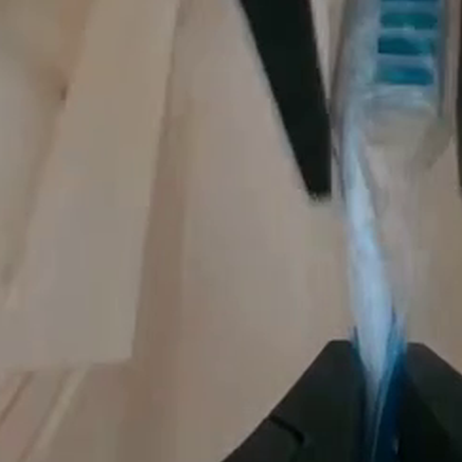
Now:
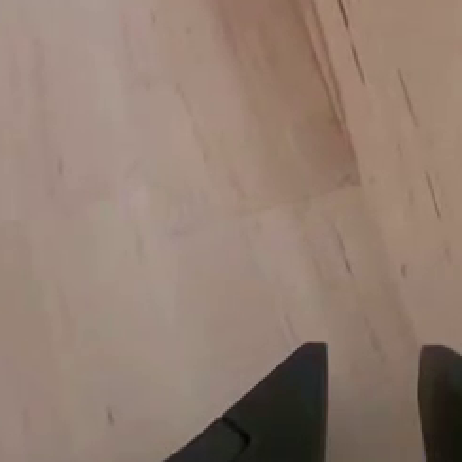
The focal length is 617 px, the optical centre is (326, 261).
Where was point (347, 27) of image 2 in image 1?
out of view
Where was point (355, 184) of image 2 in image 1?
out of view
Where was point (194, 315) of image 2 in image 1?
out of view
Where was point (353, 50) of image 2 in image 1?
out of view
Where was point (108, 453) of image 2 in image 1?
out of view
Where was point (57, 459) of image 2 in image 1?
out of view
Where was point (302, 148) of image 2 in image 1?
out of view
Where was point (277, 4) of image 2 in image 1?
out of view
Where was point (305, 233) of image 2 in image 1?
out of view
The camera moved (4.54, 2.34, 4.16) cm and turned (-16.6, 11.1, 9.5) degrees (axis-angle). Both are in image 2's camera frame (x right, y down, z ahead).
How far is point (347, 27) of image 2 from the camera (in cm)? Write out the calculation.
In image 1: out of view, so can't triangulate
Depth by eye: about 15.0 cm
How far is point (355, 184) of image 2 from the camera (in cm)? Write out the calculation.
In image 1: out of view, so can't triangulate
Depth by eye: about 13.7 cm
